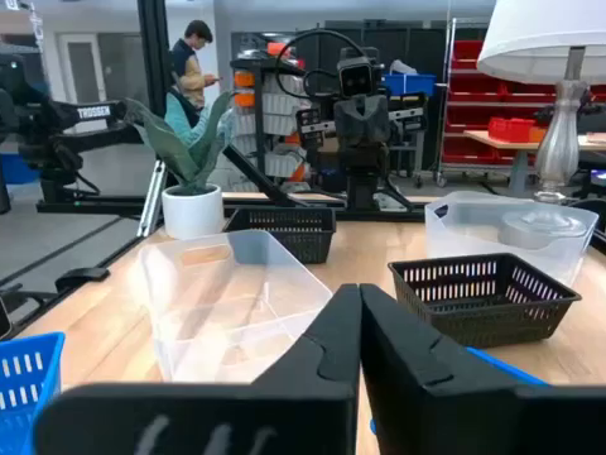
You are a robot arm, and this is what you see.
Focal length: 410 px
Measured from the camera, the surface at (417, 84) is 368 centimetres away.
The distance of the surface at (231, 20) from the surface at (219, 316) is about 386 centimetres.
The estimated depth of the surface at (219, 316) from the camera is 45 centimetres.
The surface at (162, 82) has a depth from the camera of 71 centimetres.
The camera's distance to the surface at (231, 20) comes out to 372 centimetres.
The surface at (528, 330) appears at a camera distance of 38 centimetres.
In this image, the depth of the surface at (427, 242) is roughly 59 centimetres.
Seen from the camera, the surface at (429, 44) lies at a depth of 382 centimetres.
